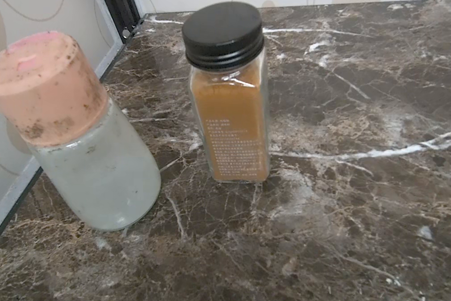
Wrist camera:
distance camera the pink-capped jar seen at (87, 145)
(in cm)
About 16.2 cm
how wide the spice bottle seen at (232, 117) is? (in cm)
About 4.1 cm
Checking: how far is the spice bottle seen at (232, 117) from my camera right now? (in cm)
About 17.1 cm
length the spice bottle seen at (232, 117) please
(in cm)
About 10.7 cm
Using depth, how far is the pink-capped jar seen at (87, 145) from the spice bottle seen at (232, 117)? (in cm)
About 8.0 cm
